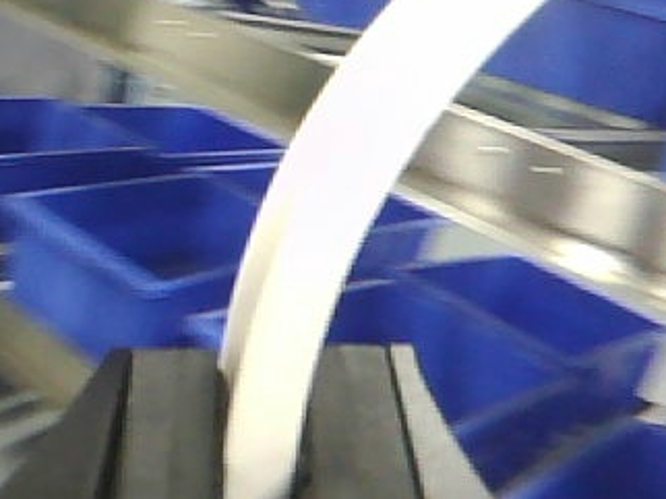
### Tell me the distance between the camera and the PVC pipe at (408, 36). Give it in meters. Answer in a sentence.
I'd say 0.10 m.

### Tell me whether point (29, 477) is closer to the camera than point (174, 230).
yep

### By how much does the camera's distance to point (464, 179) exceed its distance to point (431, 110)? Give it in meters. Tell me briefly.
Approximately 0.91 m.

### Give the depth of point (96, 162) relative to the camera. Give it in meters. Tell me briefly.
Looks like 1.85 m.

